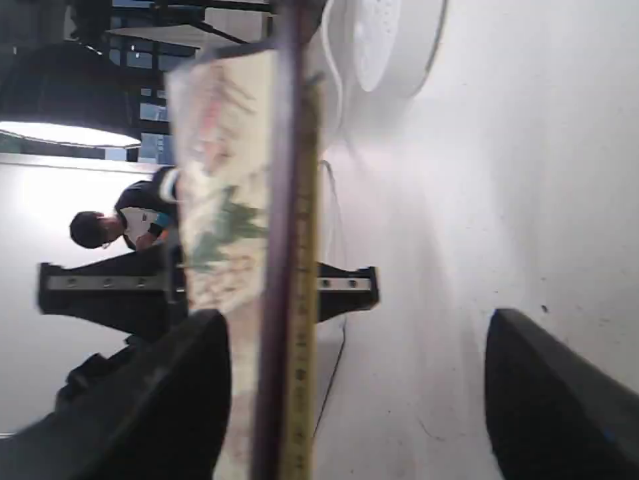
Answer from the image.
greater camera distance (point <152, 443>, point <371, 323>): point <371, 323>
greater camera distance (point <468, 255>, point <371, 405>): point <371, 405>
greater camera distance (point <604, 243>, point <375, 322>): point <375, 322>
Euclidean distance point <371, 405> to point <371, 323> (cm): 6.6
